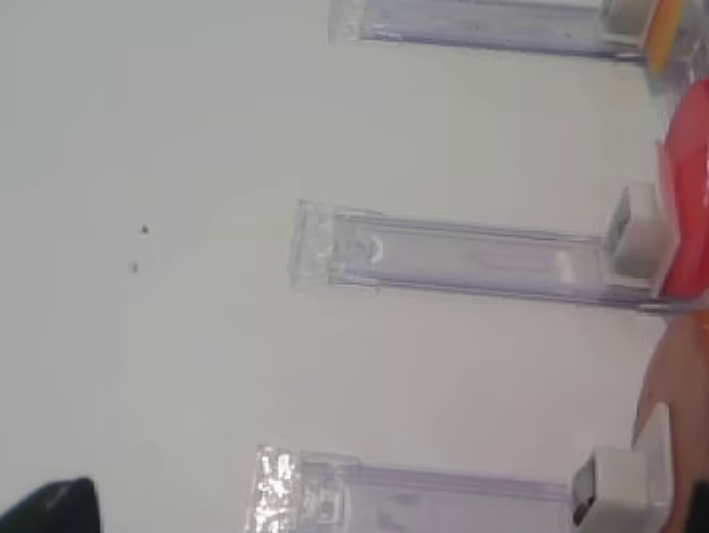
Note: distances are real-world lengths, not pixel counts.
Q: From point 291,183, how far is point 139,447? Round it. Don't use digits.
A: Fourteen centimetres.
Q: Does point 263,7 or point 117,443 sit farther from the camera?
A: Point 263,7.
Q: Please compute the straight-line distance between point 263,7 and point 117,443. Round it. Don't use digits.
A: Twenty-six centimetres.
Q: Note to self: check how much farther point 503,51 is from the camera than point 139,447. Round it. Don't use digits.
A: Fourteen centimetres.
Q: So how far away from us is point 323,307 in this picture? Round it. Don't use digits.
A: Forty centimetres.
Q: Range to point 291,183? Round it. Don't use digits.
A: Forty-four centimetres.
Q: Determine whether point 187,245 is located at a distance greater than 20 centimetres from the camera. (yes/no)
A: Yes.
